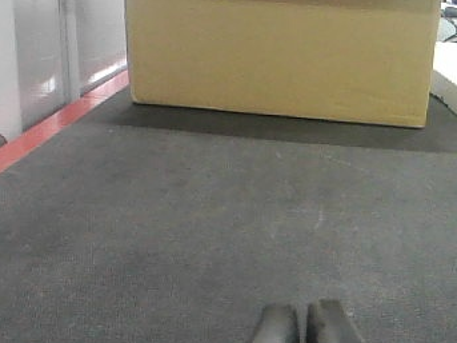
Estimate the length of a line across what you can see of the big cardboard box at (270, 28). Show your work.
Real span ≈ 44.4 cm
Opposite edges: (126, 17), (435, 42)
Apparent span = sqrt((435 - 126)^2 + (42 - 17)^2) = 310 px
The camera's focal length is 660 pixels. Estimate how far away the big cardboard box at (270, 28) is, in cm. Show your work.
Distance = focal length * real span / apparent span = 660 * 44.4 / 310 = 94.5 cm
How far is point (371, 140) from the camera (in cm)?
90.9
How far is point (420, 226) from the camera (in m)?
0.638
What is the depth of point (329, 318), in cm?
11.2
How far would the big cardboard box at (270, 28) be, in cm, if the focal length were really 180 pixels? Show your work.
Distance = focal length * real span / apparent span = 180 * 44.4 / 310 = 25.8 cm
